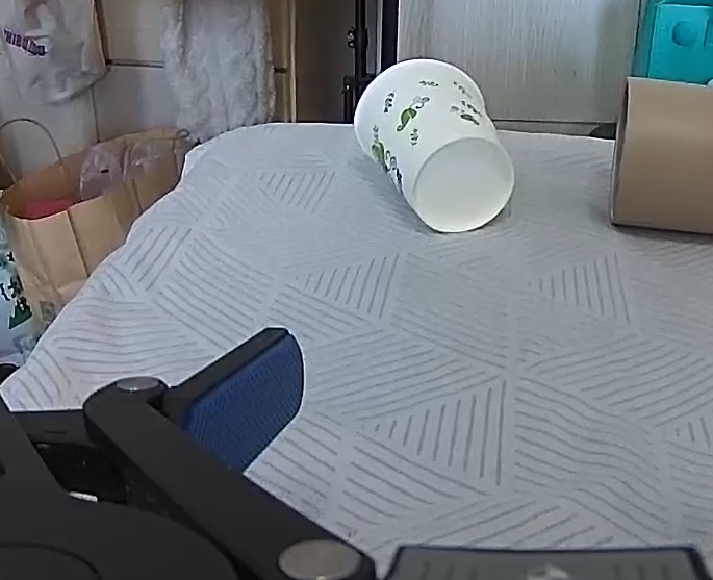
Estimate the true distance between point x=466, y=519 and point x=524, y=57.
935 mm.
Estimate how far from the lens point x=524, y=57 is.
1041 mm.
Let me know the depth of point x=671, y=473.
226 mm.
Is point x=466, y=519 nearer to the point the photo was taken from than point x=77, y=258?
Yep.
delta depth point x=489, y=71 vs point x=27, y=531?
988 mm.
